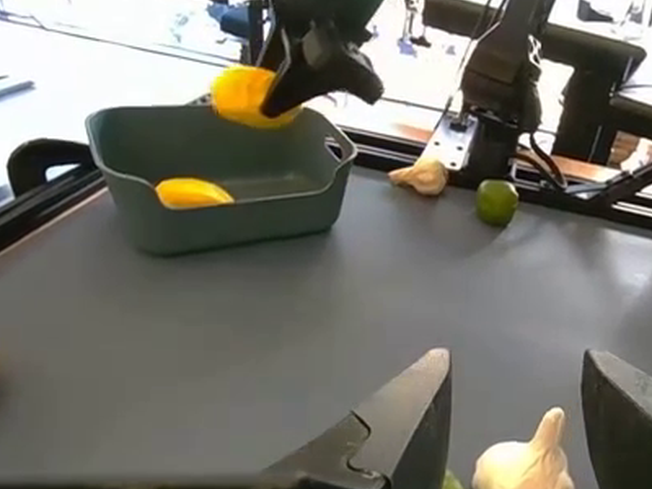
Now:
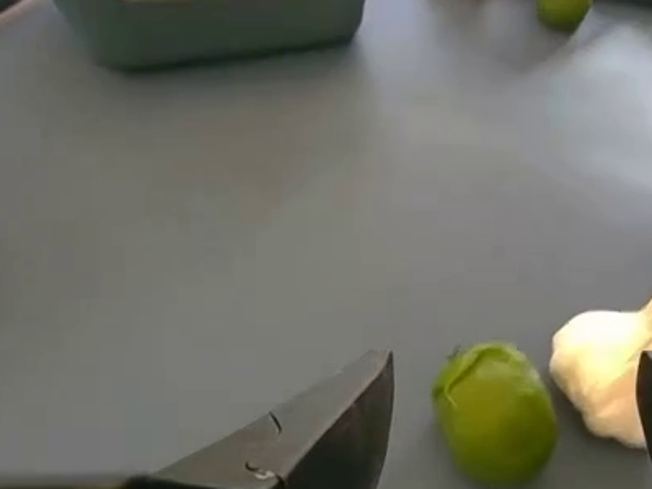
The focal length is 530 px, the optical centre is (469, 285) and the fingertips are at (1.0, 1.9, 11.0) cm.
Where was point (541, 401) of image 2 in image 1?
out of view
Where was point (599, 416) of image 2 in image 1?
out of view
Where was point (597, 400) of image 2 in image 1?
out of view
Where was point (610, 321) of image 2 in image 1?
[514, 447]
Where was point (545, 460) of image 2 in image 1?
out of view
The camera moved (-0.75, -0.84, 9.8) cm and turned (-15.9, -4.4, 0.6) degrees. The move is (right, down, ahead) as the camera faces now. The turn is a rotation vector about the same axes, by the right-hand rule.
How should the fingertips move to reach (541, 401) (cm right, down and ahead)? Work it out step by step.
Match in image 1: out of view, so can't triangulate
Depth by eye: about 19.0 cm
Right of the camera = (x - centre x) * depth / focal length = (541 - 469) * 19.0 / 530 = 2.6 cm
Down from the camera = (y - centre y) * depth / focal length = (401 - 285) * 19.0 / 530 = 4.2 cm
From the fingertips = (right, down, depth) - fingertips = (2.6, 4.2, 19.0) - (1.0, 1.9, 11.0) = (1.6, 2.3, 8.0) cm
Between the fingers? no
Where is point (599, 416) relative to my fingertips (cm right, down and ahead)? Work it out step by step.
Match in image 1: out of view, so can't triangulate
Depth by eye: about 21.0 cm
Right of the camera = (x - centre x) * depth / focal length = (599 - 469) * 21.0 / 530 = 5.2 cm
Down from the camera = (y - centre y) * depth / focal length = (416 - 285) * 21.0 / 530 = 5.2 cm
From the fingertips = (right, down, depth) - fingertips = (5.2, 5.2, 21.0) - (1.0, 1.9, 11.0) = (4.2, 3.3, 10.0) cm
Between the fingers? no
